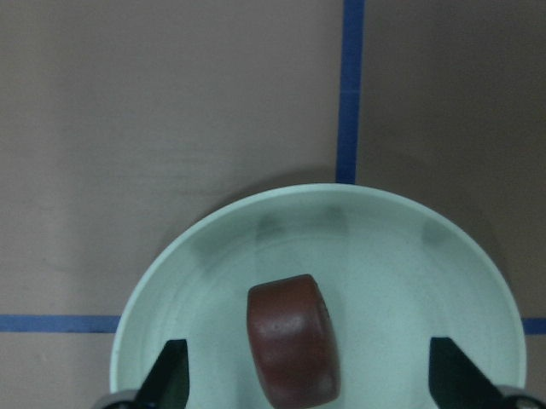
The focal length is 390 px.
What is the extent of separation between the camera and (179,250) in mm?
180

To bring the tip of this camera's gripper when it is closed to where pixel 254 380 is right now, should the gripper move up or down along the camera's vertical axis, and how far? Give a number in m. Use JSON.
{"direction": "down", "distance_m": 0.036}

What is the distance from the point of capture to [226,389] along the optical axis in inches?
8.29

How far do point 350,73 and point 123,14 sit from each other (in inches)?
4.32

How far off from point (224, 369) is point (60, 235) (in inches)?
4.31

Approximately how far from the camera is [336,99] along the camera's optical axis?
0.627 ft

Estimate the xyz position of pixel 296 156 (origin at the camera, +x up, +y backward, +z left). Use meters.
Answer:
(0.024, -0.196, -0.010)

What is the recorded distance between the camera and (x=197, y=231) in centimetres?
17.6

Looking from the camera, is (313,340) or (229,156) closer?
(313,340)

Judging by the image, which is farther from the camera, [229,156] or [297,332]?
[229,156]

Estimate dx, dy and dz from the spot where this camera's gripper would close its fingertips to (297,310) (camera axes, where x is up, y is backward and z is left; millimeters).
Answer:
(12, -11, 3)

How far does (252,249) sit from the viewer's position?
19.8 cm

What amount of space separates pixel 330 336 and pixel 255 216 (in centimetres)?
6.4

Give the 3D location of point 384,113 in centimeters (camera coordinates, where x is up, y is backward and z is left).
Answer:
(4.4, -19.2, -5.2)

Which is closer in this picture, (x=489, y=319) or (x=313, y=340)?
(x=313, y=340)

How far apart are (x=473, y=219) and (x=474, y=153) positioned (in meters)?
0.034

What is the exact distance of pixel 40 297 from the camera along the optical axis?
0.679 feet

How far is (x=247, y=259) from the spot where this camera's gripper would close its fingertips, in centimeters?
5.6

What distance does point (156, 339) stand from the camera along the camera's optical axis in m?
0.200

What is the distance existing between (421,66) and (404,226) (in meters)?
0.077

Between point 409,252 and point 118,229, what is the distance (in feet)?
0.484

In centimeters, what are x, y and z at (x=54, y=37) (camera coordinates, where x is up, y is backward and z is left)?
(7.8, -18.4, 10.4)

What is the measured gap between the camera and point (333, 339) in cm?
18.2

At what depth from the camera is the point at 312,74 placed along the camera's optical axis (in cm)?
18.9

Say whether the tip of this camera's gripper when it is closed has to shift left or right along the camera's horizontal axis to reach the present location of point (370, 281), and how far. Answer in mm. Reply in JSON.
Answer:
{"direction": "right", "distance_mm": 37}
